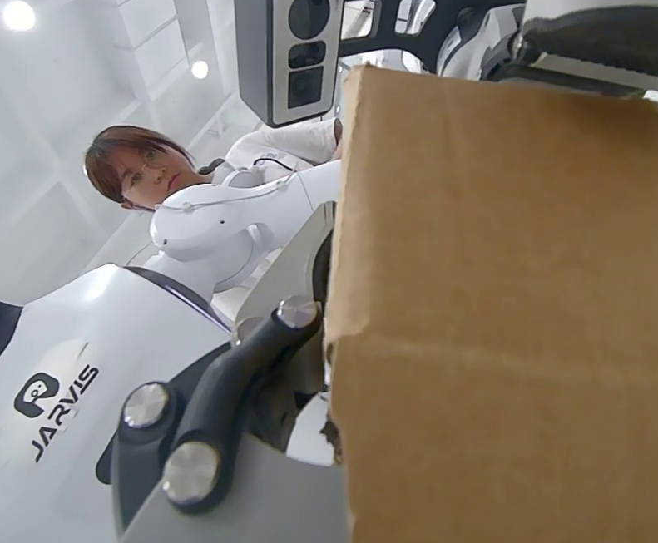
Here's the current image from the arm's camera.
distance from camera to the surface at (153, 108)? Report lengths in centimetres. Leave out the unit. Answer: 420.2
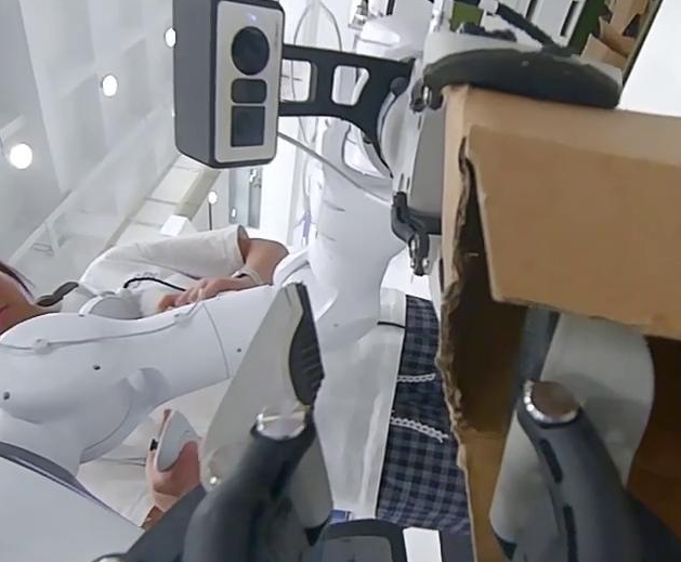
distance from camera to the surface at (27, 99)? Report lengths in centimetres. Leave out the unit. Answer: 455.6
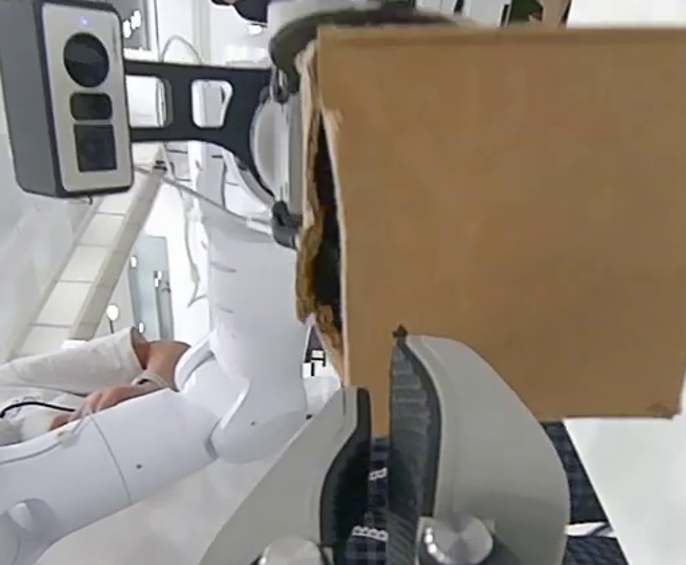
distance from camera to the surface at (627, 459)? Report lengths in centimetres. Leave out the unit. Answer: 42.5
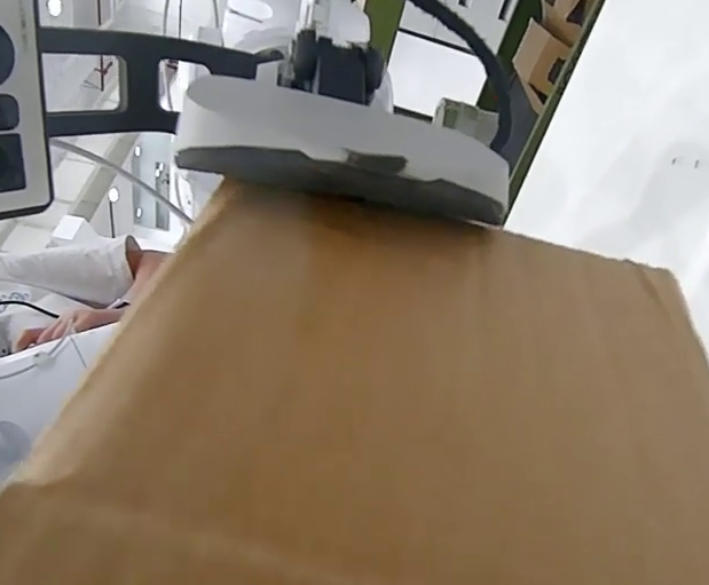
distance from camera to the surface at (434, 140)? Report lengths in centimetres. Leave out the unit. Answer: 9.8
